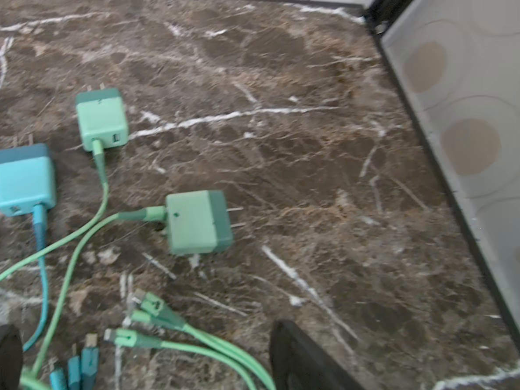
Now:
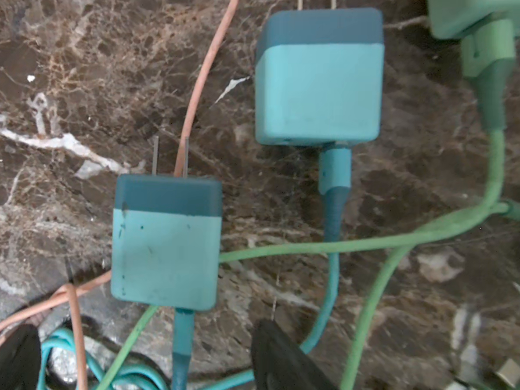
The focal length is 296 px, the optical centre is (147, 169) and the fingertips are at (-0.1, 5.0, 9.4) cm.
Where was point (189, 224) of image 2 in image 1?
out of view
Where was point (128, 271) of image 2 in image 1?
out of view
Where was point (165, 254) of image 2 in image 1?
out of view
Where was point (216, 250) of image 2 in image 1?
out of view
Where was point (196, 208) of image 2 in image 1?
out of view
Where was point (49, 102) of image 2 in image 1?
out of view
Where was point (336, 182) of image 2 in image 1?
[35, 221]
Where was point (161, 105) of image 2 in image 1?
out of view
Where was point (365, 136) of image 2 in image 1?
[45, 196]
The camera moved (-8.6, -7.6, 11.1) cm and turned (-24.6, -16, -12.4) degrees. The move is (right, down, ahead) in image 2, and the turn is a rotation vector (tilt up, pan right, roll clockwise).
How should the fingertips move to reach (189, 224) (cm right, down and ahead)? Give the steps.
In image 1: out of view, so can't triangulate
Depth ≈ 11.0 cm
Right of the camera = (x - centre x) × depth / focal length = (189 - 147) × 11.0 / 296 = 1.6 cm
Down from the camera = (y - centre y) × depth / focal length = (224 - 169) × 11.0 / 296 = 2.0 cm
From the fingertips = (right, down, depth) - fingertips = (1.6, 2.0, 11.0) - (-0.1, 5.0, 9.4) = (1.7, -3.0, 1.6) cm
If I closed now, would that point be between the fingertips? no
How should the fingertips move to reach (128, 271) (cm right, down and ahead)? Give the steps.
In image 1: out of view, so can't triangulate
Depth ≈ 11.3 cm
Right of the camera ≈ -0.7 cm
Down from the camera ≈ 3.6 cm
From the fingertips = (right, down, depth) - fingertips = (-0.7, 3.6, 11.3) - (-0.1, 5.0, 9.4) = (-0.6, -1.4, 1.9) cm
If I closed now, would that point be between the fingertips? no
